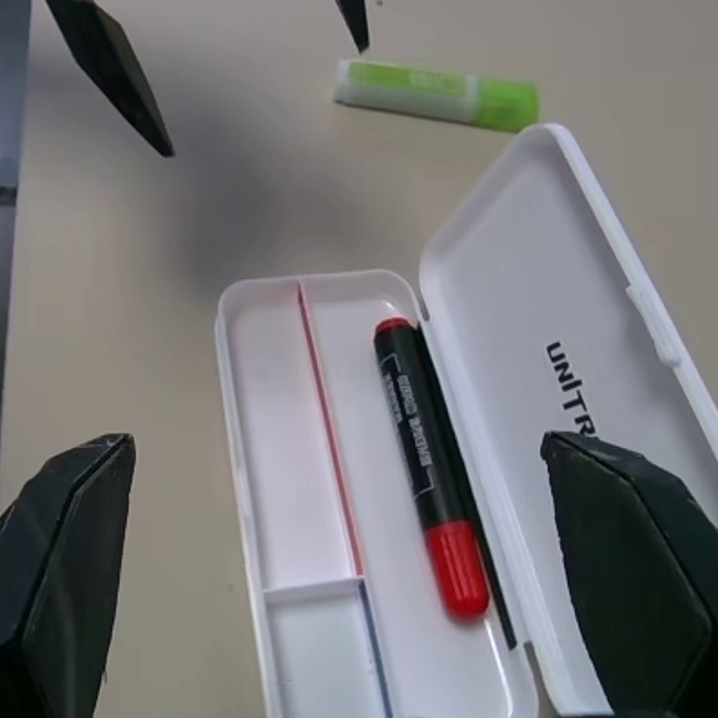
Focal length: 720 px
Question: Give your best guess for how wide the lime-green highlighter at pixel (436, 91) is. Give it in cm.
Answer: Around 2.6 centimetres across.

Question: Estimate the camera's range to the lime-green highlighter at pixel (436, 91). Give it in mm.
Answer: Roughly 374 millimetres.

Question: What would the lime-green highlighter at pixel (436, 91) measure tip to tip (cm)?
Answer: Roughly 10.7 centimetres.

